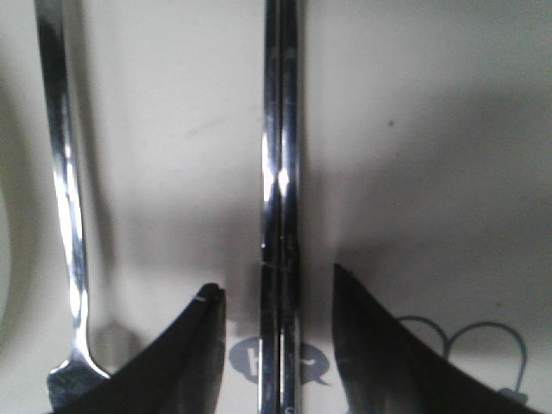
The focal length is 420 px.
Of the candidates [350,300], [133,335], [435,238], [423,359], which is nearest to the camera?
[423,359]

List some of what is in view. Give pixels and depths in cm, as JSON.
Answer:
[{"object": "chopsticks", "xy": [282, 198], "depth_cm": 12.1}, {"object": "fork", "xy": [65, 208], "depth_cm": 12.8}]

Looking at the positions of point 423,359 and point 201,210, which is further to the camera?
point 201,210

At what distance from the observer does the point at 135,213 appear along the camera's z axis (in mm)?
129

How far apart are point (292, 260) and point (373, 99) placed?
0.051 meters

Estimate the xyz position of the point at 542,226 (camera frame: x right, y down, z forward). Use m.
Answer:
(0.073, 0.008, 0.115)

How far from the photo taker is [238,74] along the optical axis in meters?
0.114

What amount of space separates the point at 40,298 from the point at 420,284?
0.120 m

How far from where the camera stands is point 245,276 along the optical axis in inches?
5.13

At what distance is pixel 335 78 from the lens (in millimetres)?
111

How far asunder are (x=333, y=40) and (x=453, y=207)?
55mm

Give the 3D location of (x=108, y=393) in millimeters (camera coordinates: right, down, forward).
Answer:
(-26, 31, 67)

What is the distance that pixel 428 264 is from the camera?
122mm

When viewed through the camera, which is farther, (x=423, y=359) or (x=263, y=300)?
(x=263, y=300)

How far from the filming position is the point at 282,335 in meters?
0.129

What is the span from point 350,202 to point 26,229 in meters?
0.100

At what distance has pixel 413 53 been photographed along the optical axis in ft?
0.353

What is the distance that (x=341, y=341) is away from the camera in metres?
0.108
